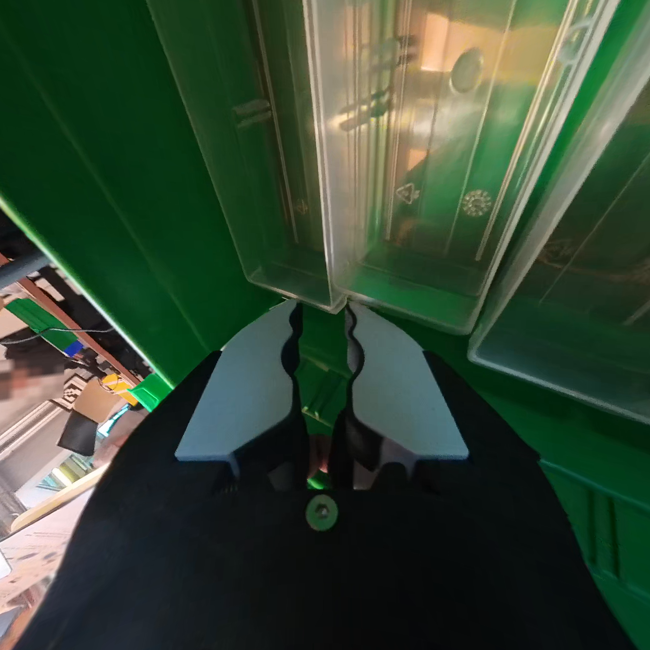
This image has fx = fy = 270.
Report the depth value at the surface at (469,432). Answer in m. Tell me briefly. The surface at (469,432) appears at a camera distance of 0.067 meters.
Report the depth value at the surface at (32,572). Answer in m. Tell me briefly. The surface at (32,572) appears at a camera distance of 0.572 meters.
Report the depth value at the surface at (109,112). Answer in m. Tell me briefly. The surface at (109,112) appears at a camera distance of 0.086 meters.
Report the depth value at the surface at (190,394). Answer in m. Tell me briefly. The surface at (190,394) appears at a camera distance of 0.078 meters.
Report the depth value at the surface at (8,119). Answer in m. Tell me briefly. The surface at (8,119) appears at a camera distance of 0.072 meters.
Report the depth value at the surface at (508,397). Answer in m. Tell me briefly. The surface at (508,397) appears at a camera distance of 0.129 meters.
